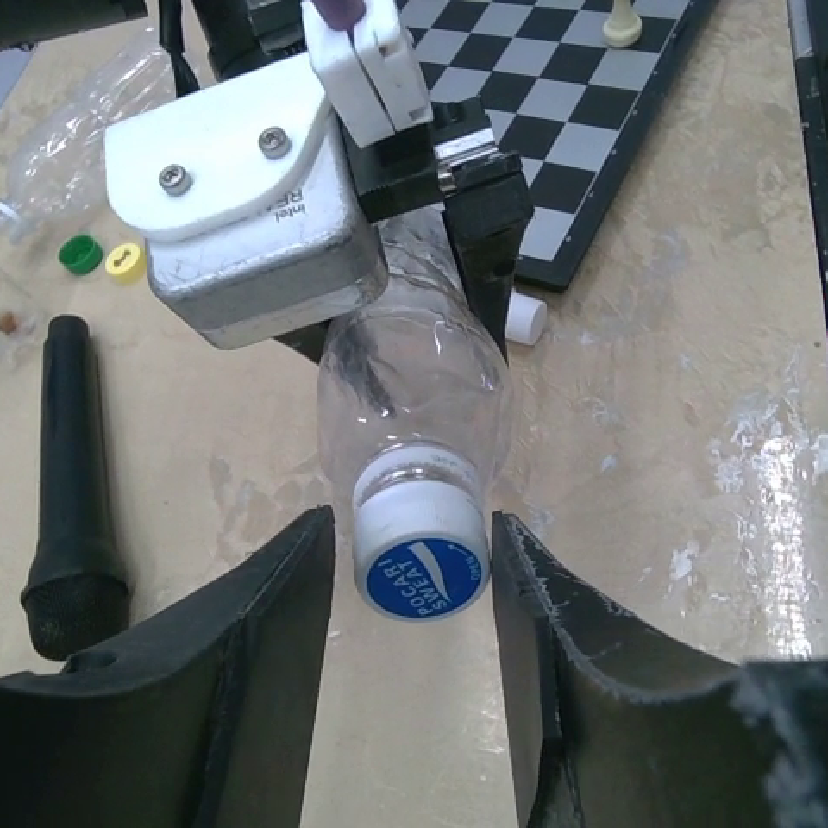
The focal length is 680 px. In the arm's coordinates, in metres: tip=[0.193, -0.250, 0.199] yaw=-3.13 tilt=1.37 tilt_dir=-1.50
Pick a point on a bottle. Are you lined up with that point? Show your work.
Bottle: at (414, 388)
Spot straight below the gripper: (410, 530)
Gap right in the image ≈ -0.001 m
Gap up in the image ≈ 0.039 m
Image right, in the arm's axes = (cos(yaw), sin(yaw)) = (cos(-3.13), sin(-3.13)) = (-1.000, -0.012)
Image up, in the arm's axes = (-sin(yaw), cos(yaw)) = (0.012, -1.000)
Move = gap right × image right + gap up × image up = -0.001 × (-1.000, -0.012) + 0.039 × (0.012, -1.000) = (0.001, -0.039) m
Target = tip + move = (0.193, -0.250) + (0.001, -0.039) = (0.194, -0.289) m
Length of the move = √(0.001² + (-0.039)²) = 0.039 m
Lined up (within 0.02 m)? 0.039 ≥ 0.02, so no
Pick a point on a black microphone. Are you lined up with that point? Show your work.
Black microphone: at (78, 594)
Spot straight below the gripper: (410, 530)
Gap right in the image ≈ -0.220 m
Gap up in the image ≈ 0.038 m, after correcting for the viewing angle (in raw pixels, the point is below the landing spot)
Image right, in the arm's axes = (cos(yaw), sin(yaw)) = (cos(-3.13), sin(-3.13)) = (-1.000, -0.012)
Image up, in the arm's axes = (-sin(yaw), cos(yaw)) = (0.012, -1.000)
Move = gap right × image right + gap up × image up = -0.220 × (-1.000, -0.012) + 0.038 × (0.012, -1.000) = (0.220, -0.035) m
Target = tip + move = (0.193, -0.250) + (0.220, -0.035) = (0.413, -0.285) m
Length of the move = √(0.220² + (-0.035)²) = 0.223 m
Lined up (within 0.02 m)? 0.223 ≥ 0.02, so no
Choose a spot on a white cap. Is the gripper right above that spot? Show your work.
White cap: at (526, 319)
Spot straight below the gripper: (410, 530)
Gap right in the image ≈ 0.011 m
Gap up in the image ≈ 0.175 m
Image right, in the arm's axes = (cos(yaw), sin(yaw)) = (cos(-3.13), sin(-3.13)) = (-1.000, -0.012)
Image up, in the arm's axes = (-sin(yaw), cos(yaw)) = (0.012, -1.000)
Move = gap right × image right + gap up × image up = 0.011 × (-1.000, -0.012) + 0.175 × (0.012, -1.000) = (-0.009, -0.175) m
Target = tip + move = (0.193, -0.250) + (-0.009, -0.175) = (0.184, -0.425) m
Length of the move = √((-0.009)² + (-0.175)²) = 0.175 m
Lined up (within 0.02 m)? 0.175 ≥ 0.02, so no
